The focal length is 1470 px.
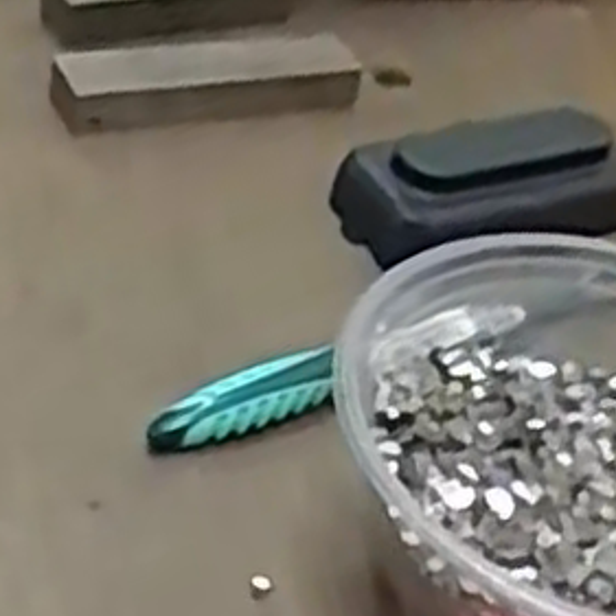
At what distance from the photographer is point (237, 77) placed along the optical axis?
0.517m

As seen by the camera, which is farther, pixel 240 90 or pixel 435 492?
pixel 240 90

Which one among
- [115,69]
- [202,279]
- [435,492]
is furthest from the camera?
[115,69]

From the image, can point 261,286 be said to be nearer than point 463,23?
Yes

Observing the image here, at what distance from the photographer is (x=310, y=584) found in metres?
0.360

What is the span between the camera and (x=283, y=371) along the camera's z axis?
0.395 m

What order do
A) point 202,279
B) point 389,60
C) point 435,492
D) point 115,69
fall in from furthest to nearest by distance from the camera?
point 389,60 > point 115,69 > point 202,279 > point 435,492

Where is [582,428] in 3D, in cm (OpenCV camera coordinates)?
(6.6, 2.9, 36.3)

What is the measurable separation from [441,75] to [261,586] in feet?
0.910

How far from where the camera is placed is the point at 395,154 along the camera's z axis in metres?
0.482

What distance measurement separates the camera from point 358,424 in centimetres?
33.5

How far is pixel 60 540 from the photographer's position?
356 mm

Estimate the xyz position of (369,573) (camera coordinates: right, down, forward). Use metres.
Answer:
(0.015, 0.066, 0.365)

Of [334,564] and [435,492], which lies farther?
[334,564]

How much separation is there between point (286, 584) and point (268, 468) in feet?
0.135

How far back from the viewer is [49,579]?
1.132 ft

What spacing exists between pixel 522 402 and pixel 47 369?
5.09 inches

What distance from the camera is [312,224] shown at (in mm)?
481

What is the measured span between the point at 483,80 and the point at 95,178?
176mm

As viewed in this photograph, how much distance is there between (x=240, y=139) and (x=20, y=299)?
0.117 metres

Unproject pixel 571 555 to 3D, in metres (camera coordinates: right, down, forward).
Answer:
(0.057, 0.054, 0.322)

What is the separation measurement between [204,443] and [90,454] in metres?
0.030

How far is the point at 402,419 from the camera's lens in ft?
1.136
